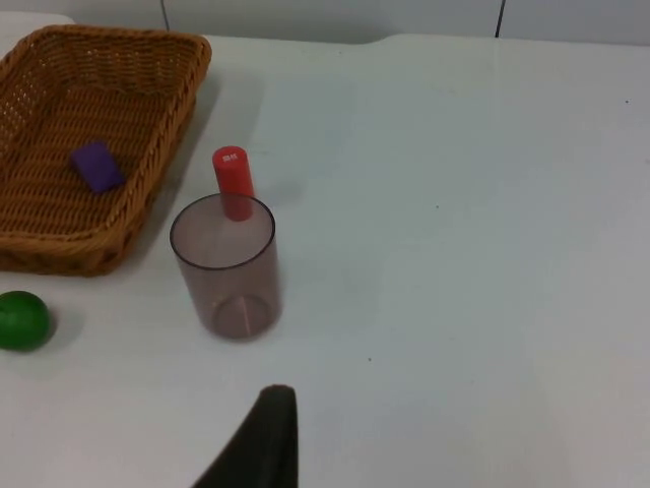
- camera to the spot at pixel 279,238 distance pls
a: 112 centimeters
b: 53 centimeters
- b
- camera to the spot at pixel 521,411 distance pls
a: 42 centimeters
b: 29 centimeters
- a
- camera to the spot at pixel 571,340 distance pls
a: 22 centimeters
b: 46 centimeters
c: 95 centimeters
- b
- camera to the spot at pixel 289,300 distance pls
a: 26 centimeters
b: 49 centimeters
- b
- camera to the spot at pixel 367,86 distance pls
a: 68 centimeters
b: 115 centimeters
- a
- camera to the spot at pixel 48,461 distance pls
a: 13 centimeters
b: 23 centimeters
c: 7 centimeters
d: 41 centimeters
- d
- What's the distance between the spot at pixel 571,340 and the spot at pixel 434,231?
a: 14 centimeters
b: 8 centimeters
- a
